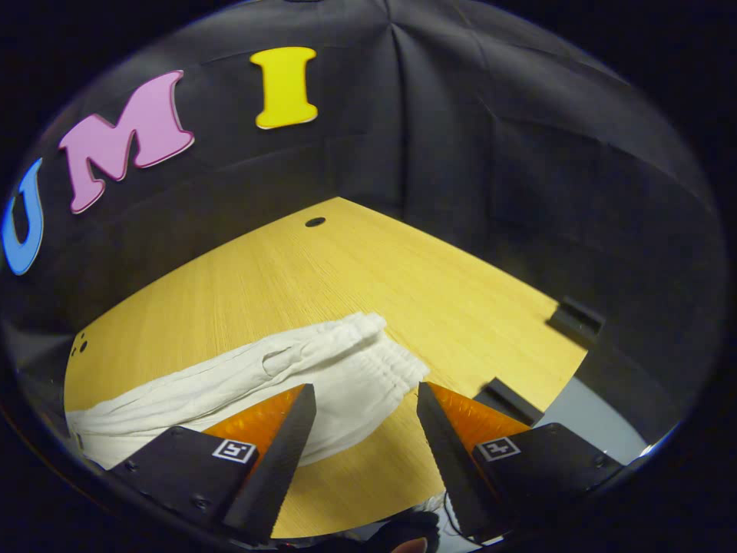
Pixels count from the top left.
How far into the scene is the point at [406, 140], counting from the camera?
Answer: ~0.666m.
Give the depth of the point at [249, 132] relative to the camera.
Answer: ~0.457m.
From the camera, how far is the point at [449, 365]?
Answer: ~0.237m.
Who's closer to the camera, the point at [408, 135] or the point at [457, 312]?
Answer: The point at [457, 312].
In terms of depth, which comes first from the camera: the point at [239, 348] or the point at [547, 332]?
Answer: The point at [547, 332].
